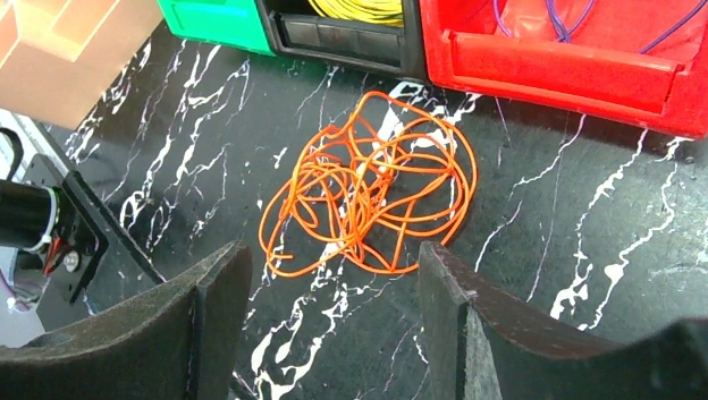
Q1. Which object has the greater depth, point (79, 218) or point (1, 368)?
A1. Point (79, 218).

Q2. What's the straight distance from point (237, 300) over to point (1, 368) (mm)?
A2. Approx. 89 mm.

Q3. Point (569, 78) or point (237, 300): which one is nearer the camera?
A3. Point (237, 300).

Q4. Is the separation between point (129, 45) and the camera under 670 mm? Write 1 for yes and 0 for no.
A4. 1

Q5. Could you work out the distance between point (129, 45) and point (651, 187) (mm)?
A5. Approx. 454 mm.

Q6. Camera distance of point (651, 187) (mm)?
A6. Approx. 207 mm.

